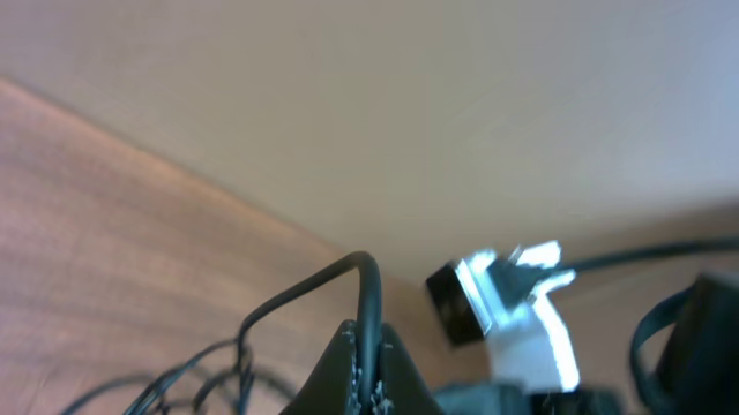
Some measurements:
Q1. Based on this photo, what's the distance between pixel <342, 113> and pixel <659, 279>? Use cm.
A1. approximately 83.4 cm

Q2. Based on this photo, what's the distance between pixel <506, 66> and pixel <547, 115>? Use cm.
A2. approximately 11.5 cm

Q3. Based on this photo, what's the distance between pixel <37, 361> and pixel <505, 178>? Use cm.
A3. approximately 61.7 cm

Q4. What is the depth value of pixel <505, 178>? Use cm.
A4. approximately 61.7 cm

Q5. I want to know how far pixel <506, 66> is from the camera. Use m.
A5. approximately 0.461 m

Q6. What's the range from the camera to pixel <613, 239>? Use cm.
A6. approximately 79.0 cm

